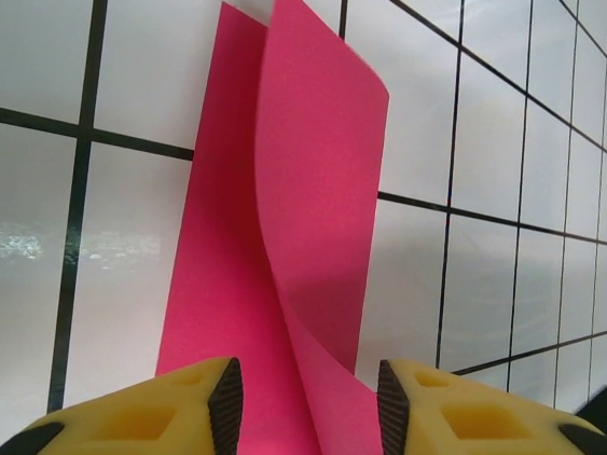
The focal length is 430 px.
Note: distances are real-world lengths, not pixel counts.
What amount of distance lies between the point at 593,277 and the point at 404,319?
0.331 m

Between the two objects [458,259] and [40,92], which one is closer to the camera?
[40,92]

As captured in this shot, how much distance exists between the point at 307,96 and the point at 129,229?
0.292 ft

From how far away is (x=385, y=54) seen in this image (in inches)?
8.33

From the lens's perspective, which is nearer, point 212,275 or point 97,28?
point 97,28

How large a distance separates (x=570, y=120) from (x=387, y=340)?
308 millimetres

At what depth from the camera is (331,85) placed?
18.4cm

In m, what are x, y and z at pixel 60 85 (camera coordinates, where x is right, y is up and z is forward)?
(-0.069, 0.040, 0.119)

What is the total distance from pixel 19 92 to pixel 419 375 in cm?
12.2

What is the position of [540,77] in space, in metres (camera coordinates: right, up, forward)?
(0.191, 0.121, 0.339)

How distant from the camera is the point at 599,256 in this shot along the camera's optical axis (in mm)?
456

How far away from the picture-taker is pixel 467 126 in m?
0.265

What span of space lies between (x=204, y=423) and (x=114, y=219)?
0.083 metres

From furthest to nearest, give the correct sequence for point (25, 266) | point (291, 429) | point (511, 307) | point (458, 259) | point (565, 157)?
point (565, 157), point (511, 307), point (458, 259), point (291, 429), point (25, 266)

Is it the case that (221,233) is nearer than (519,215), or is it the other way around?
(221,233)

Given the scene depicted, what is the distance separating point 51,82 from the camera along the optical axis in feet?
0.385

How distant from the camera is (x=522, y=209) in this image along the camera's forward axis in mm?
322

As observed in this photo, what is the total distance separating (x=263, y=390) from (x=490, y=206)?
0.202m

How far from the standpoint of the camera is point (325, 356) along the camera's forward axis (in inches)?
7.41

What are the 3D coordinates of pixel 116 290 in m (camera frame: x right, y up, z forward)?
(-0.057, -0.019, 0.131)

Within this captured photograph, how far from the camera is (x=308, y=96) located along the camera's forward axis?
0.176m

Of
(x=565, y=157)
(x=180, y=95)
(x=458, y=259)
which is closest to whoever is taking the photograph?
(x=180, y=95)

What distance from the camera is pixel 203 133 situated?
148 mm
